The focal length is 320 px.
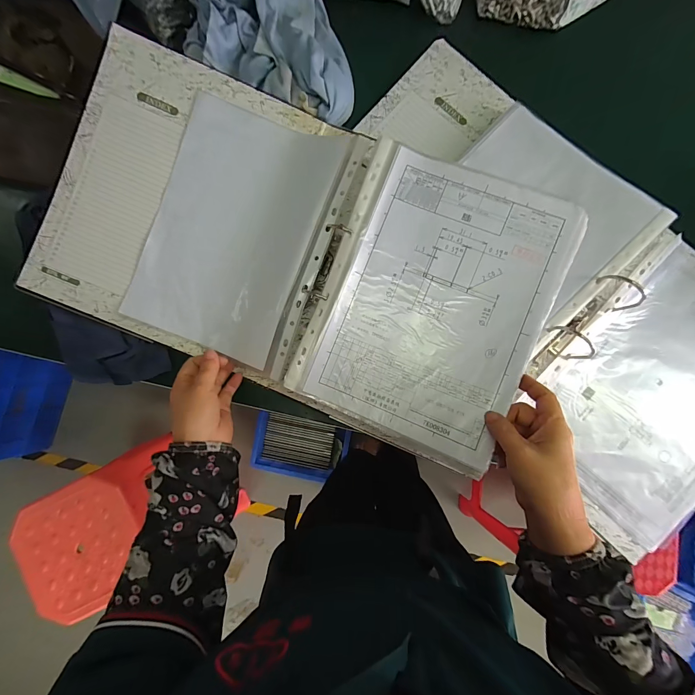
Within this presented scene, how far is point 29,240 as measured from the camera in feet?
1.395

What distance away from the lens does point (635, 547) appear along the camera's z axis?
38.3cm

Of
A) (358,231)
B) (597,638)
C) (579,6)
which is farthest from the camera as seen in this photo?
(579,6)

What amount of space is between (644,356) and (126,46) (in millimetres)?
747

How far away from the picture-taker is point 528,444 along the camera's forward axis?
0.941 feet

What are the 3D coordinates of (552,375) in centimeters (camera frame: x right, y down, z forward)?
(25.5, 3.6, 40.4)

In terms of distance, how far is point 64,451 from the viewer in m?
1.193

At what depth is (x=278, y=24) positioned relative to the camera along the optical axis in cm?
42.0

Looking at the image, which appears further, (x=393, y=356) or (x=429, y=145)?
(x=429, y=145)

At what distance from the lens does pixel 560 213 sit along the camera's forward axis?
1.169ft

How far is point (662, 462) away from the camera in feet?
1.280

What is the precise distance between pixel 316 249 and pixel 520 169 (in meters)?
0.275

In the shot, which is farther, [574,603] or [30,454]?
[30,454]

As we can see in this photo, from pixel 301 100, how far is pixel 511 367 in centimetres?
41.2

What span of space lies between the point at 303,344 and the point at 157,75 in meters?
0.387

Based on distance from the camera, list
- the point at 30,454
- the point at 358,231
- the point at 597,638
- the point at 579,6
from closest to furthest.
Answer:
the point at 597,638, the point at 358,231, the point at 579,6, the point at 30,454

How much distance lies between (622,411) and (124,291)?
647mm

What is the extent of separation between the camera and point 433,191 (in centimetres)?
37.3

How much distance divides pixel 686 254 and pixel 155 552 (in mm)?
670

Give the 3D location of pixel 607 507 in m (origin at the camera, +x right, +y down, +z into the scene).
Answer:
(0.314, 0.194, 0.387)

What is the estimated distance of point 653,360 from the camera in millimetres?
404

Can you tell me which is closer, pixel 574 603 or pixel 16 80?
pixel 574 603

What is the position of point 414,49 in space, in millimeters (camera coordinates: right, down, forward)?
(97, -432, 487)
